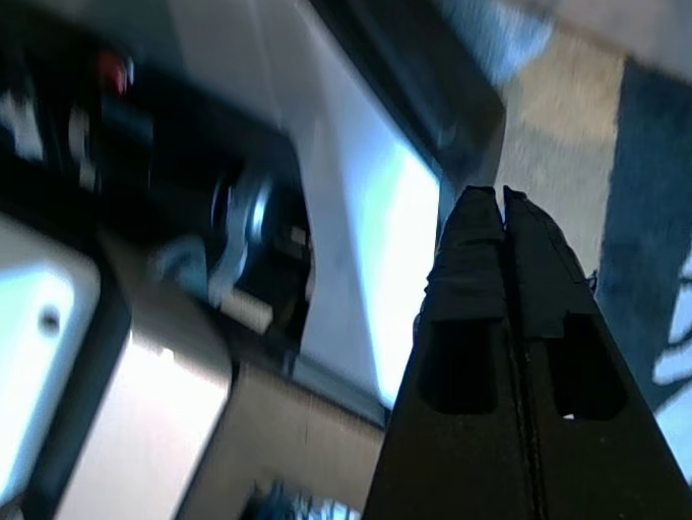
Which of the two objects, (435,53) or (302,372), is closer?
(302,372)

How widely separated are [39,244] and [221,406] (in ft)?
0.373

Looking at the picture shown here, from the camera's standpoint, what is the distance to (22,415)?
0.330 meters

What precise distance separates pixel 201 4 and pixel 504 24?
0.956ft

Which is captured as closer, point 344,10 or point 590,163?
point 344,10

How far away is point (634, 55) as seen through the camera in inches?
20.04

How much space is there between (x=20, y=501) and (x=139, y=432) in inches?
3.52

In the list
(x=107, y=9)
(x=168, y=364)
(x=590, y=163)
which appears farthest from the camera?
(x=590, y=163)

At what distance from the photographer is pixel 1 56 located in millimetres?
517

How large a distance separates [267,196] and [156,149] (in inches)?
3.40

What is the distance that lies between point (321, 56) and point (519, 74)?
0.285 metres

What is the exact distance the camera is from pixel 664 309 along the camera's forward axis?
676 millimetres

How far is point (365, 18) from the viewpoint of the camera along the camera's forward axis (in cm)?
35.2

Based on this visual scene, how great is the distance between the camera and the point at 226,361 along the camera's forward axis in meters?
0.301

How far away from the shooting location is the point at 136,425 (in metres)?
0.320

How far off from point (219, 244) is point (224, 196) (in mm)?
36

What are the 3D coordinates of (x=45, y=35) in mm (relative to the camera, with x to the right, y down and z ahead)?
(-186, -141, 436)

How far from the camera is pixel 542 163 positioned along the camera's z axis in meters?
0.623

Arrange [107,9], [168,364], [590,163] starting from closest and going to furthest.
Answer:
[168,364], [107,9], [590,163]

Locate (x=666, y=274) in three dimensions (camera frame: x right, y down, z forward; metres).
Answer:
(0.334, 0.015, 0.644)

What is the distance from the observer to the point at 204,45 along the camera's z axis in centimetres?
37.7

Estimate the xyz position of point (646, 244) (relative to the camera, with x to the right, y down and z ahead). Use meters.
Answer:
(0.306, -0.015, 0.629)

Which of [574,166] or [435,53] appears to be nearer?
[435,53]
